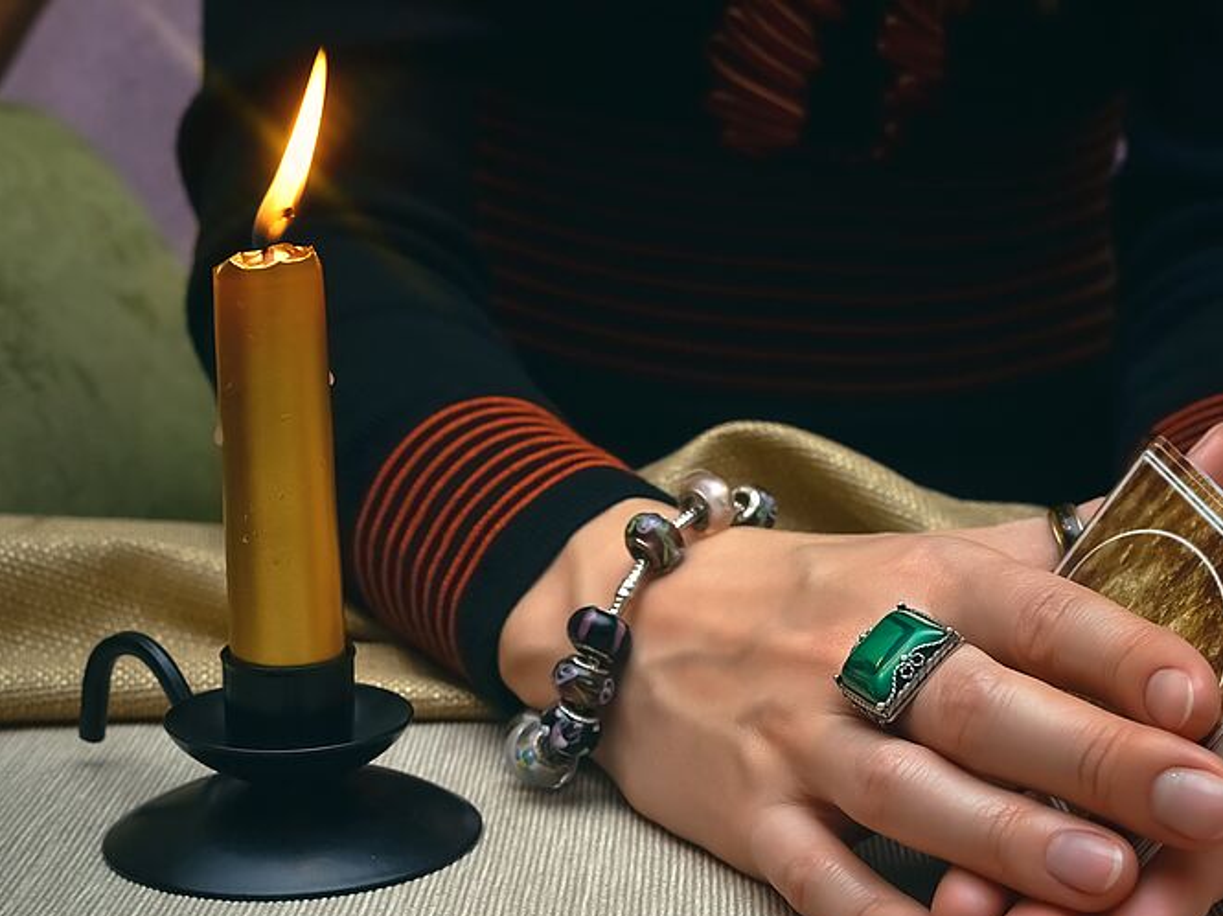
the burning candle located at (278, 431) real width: 2.2 centimetres
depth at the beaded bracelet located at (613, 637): 65.6 centimetres
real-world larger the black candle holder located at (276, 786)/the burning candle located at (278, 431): The burning candle
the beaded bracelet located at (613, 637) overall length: 8.6 centimetres
